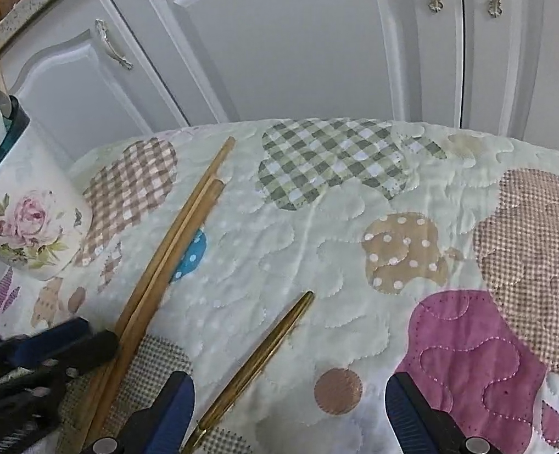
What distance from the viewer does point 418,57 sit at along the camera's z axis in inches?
14.74

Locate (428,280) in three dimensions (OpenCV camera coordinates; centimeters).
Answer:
(7.4, 2.4, 15.4)

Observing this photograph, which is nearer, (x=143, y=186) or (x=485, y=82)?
(x=143, y=186)

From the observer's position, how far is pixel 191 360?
0.545 feet

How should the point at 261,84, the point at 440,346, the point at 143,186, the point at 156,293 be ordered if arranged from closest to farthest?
1. the point at 440,346
2. the point at 156,293
3. the point at 143,186
4. the point at 261,84

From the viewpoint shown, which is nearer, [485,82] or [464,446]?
[464,446]

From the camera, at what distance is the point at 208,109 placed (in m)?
0.54

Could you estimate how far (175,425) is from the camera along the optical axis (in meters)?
0.09

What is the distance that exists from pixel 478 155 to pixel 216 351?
0.20 meters

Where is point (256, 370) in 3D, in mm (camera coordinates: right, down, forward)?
(-11, 68, 151)

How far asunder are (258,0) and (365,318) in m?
0.40

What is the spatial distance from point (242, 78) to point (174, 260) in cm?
35.9

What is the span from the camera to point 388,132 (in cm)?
22.1

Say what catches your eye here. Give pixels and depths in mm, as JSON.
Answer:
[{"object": "golden fork", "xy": [244, 379], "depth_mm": 148}, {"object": "floral cup", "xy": [18, 218], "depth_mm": 203}]

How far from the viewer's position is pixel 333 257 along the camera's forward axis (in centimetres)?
17.9

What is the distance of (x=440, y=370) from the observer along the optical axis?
12.7cm

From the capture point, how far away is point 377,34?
1.198 ft

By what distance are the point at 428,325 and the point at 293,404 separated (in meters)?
0.07
